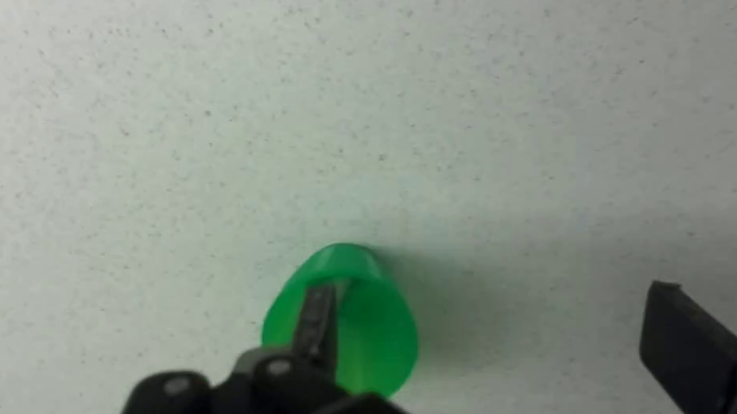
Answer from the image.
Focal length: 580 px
Q1. What distance is the spot at pixel [332, 111] from the camera at? In cm, please.
A1. 33.5 centimeters

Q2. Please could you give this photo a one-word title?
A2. Grasping

Q3. what's the real distance the spot at pixel [528, 273] to the cup at [381, 326]
In cm, please.
A3. 12.0 centimeters

Q4. what is distance of the cup at [381, 326] to the camera
In cm, please.
A4. 28.7 centimeters

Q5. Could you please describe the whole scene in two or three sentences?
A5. A green cup rests on a pale, speckled surface, seen from above. Dark gripper parts come in from the bottom and the right edge, with one finger reaching over the cup's opening. A soft shadow falls on the surface to the right of the cup.

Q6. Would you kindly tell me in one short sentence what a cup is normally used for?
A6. It is normally used for holding drinks.

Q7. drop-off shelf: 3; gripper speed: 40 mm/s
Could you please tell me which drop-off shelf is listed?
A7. Shelf 3

